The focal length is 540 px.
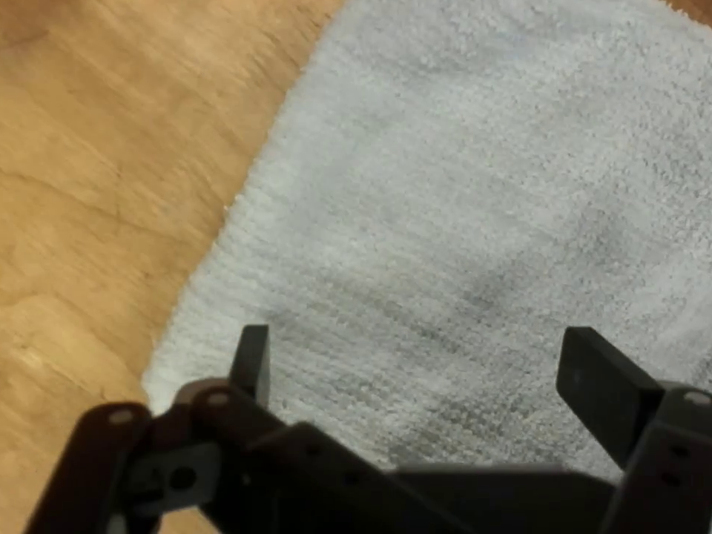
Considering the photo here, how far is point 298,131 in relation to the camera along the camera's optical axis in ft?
0.591

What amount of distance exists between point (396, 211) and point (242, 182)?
5.4 cm

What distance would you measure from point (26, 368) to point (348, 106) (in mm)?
153

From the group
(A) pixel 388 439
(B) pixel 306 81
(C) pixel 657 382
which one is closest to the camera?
(C) pixel 657 382

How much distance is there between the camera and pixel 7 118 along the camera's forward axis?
7.04 inches

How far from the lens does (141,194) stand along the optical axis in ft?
0.608

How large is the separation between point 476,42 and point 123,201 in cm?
13.0

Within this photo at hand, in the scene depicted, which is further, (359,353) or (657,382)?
(359,353)

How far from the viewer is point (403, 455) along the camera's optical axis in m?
0.198

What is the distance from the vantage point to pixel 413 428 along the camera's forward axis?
0.646 ft

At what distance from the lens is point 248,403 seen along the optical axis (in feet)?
0.368

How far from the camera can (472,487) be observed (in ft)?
0.306

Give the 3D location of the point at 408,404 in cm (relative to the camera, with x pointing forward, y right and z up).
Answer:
(19.8, 1.9, -5.0)

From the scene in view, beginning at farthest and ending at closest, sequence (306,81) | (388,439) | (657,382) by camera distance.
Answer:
1. (388,439)
2. (306,81)
3. (657,382)

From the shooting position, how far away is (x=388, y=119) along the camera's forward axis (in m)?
0.183

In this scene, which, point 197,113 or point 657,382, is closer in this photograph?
point 657,382

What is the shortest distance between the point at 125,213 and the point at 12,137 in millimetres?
46

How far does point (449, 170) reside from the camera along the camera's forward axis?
0.187m

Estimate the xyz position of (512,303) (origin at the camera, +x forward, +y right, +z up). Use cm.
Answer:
(19.4, 5.4, -1.3)

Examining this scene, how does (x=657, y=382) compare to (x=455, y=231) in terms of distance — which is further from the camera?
(x=455, y=231)

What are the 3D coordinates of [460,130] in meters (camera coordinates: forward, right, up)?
(0.185, 0.034, 0.045)

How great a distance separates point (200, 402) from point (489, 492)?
58 mm

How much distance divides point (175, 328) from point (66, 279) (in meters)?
0.045
